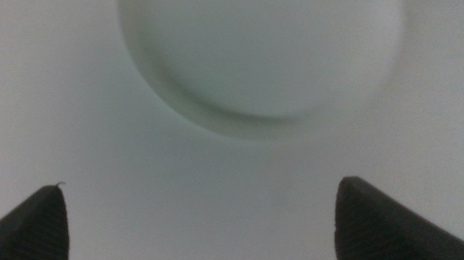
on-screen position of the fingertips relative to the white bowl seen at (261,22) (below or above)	below
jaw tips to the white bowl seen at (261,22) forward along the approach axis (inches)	8.0
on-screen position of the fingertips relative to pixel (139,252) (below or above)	above
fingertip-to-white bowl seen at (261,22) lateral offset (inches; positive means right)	1.8
